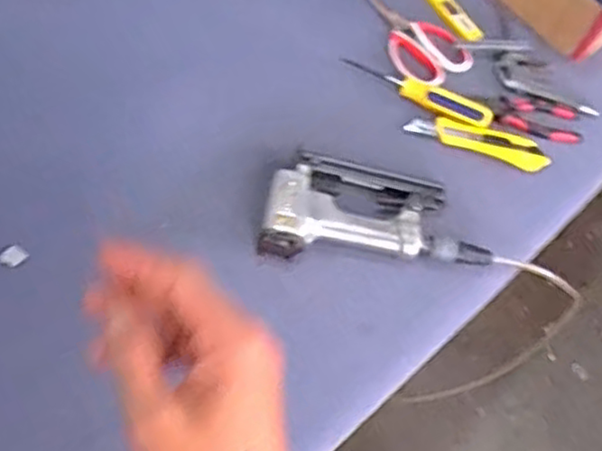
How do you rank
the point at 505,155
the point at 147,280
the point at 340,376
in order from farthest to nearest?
the point at 505,155 → the point at 340,376 → the point at 147,280

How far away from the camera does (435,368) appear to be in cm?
153.2

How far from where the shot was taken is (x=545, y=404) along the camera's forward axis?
1.52m

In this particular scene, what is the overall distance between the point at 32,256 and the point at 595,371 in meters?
1.28

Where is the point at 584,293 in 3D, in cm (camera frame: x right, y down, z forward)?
(66.9, 16.1, 162.0)

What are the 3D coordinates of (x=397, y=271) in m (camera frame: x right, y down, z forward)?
(0.105, 0.050, 0.753)

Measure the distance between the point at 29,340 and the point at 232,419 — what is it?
0.47 meters

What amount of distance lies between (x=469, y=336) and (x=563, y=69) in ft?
2.46

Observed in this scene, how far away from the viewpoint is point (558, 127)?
874 millimetres

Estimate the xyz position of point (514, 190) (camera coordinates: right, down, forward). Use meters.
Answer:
(0.255, -0.041, 0.820)

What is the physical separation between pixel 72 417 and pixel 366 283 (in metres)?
0.32

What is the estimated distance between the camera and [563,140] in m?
0.86

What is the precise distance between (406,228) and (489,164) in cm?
15.2

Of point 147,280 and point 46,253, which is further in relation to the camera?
point 46,253

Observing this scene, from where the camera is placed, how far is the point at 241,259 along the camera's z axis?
29.41 inches

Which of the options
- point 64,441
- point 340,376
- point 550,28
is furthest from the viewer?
point 550,28

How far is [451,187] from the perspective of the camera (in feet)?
2.64

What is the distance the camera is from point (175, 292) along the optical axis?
1.027ft

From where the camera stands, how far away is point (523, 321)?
150.4cm

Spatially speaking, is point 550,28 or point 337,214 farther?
point 550,28

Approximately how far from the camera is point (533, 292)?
58.97 inches

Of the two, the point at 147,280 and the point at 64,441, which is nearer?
the point at 147,280

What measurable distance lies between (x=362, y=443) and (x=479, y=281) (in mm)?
773
